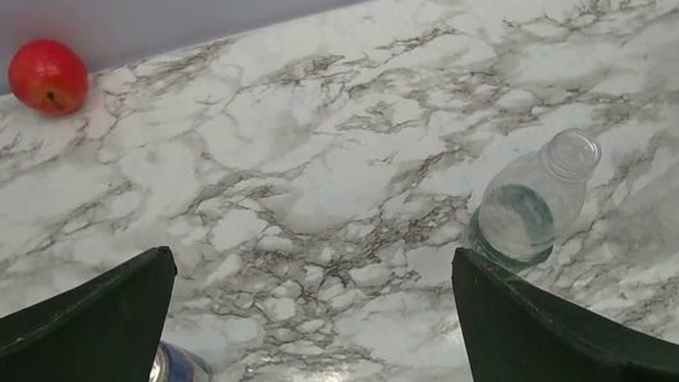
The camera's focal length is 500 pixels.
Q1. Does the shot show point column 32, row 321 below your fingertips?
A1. yes

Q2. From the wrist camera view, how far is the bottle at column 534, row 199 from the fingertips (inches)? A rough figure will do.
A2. 9

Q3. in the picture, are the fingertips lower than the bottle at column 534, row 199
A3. yes

